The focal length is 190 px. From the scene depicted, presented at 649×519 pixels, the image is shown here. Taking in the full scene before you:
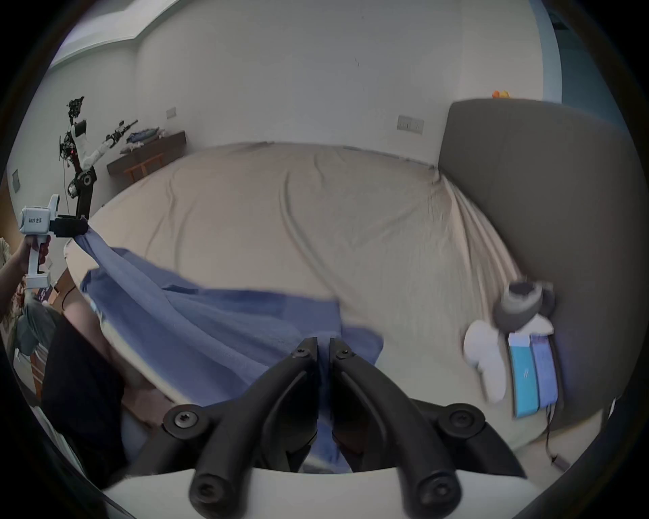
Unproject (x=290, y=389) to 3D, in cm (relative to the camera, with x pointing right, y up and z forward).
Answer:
(-1.3, -4.9, 6.1)

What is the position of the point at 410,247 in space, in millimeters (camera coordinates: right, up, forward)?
(189, 27, 397)

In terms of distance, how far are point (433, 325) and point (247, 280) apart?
314 mm

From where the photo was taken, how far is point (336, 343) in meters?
0.095

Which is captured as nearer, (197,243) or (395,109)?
(197,243)

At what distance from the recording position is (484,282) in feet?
1.060

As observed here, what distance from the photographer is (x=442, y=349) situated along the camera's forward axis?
227 millimetres

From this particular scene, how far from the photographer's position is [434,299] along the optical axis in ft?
0.961

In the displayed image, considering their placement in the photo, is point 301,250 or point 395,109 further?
point 395,109

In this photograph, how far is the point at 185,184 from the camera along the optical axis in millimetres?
676

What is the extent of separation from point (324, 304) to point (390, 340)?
0.111m

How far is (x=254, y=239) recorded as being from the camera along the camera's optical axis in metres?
0.395

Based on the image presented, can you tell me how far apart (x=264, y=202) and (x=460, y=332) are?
21.99 inches

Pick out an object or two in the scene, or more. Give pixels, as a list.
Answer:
- grey padded headboard (544, 211)

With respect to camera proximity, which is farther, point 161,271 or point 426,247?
point 426,247

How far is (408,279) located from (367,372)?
0.957ft

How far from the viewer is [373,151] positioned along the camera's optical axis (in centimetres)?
117.4

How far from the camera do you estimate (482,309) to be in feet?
0.898
